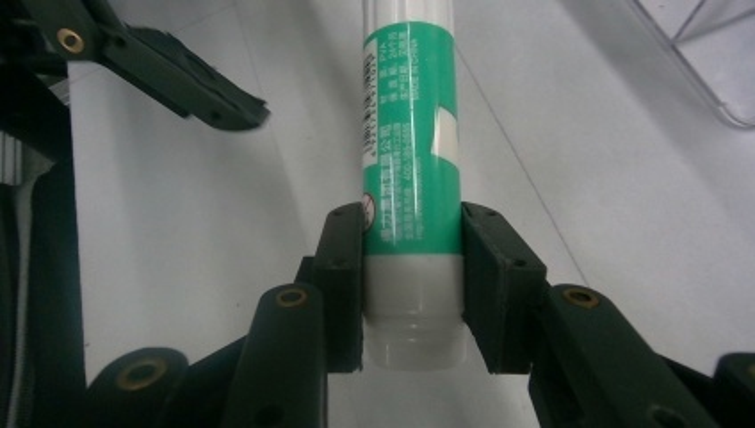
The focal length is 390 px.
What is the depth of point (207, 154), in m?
0.182
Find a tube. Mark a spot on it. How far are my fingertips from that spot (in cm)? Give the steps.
Where the fingertips would meet: pixel (407, 236), depth ≈ 11.2 cm
Tube: pixel (415, 336), depth ≈ 7.6 cm
Ahead = object depth - fingertip depth = 7.6 - 11.2 = -3.6 cm
Right of the fingertips ≈ -0.1 cm
Down from the fingertips ≈ 1.8 cm
Distance = √(ahead² + right² + down²) = √((-3.6)² + (-0.1)² + 1.8²) = 4.0 cm
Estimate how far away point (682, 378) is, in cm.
5.9
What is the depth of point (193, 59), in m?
0.115
